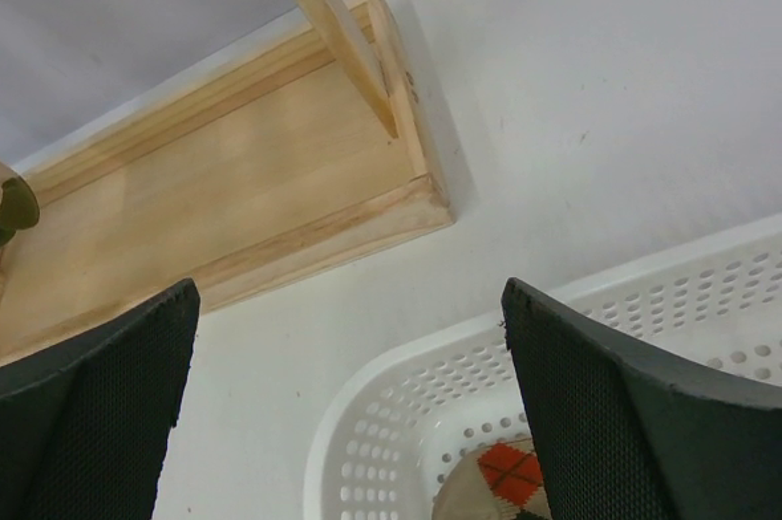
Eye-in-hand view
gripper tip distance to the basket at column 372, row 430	178 millimetres.
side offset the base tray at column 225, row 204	122 millimetres left.
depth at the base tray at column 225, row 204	505 millimetres.
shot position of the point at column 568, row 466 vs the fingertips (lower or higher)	Lower.
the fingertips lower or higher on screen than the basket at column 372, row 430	Higher.
